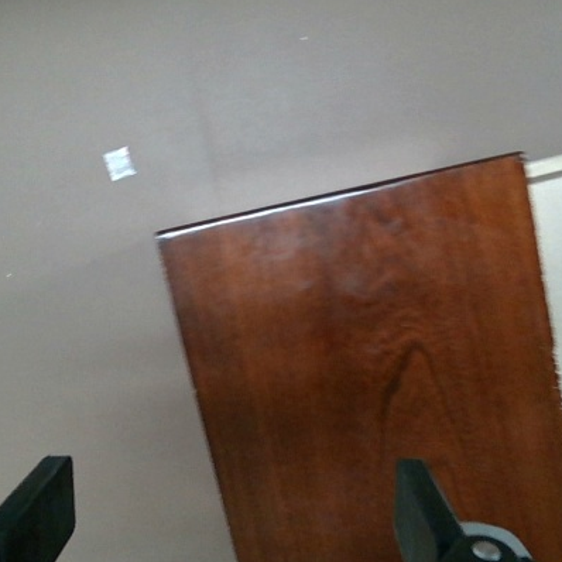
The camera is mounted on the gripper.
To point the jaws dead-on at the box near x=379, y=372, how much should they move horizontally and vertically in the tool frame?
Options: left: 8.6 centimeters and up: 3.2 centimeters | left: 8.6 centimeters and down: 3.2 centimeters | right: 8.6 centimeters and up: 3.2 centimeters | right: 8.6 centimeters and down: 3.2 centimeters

right: 8.6 centimeters and down: 3.2 centimeters

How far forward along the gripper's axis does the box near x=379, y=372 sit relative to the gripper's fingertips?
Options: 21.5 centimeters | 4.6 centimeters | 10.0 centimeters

21.5 centimeters

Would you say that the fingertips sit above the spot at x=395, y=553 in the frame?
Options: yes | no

yes

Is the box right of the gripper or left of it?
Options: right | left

right

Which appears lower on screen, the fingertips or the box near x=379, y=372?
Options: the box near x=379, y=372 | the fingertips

the fingertips

